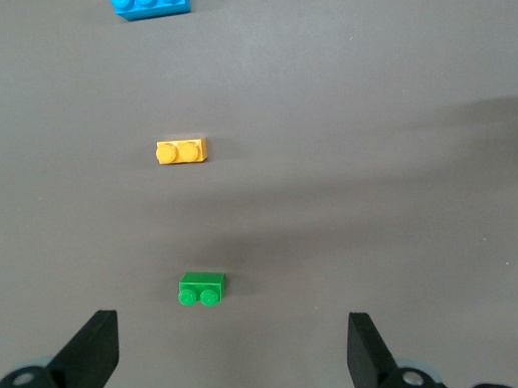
Prompt: What is the yellow block seen at (181, 151)'s position relative to the fingertips, in the tool frame in inches? Reply in plain English.
Response: Approximately 3.8 inches to the left, 2.3 inches up and 14.9 inches forward.

Prompt: does the gripper need to shift left to line up with the green brick seen at (201, 288)
Response: Yes

Prompt: How far is the green brick seen at (201, 288) in front of your fingers, counting only the direction they point in inches? Reply in plain English.
Response: That'd be 15.8 inches.

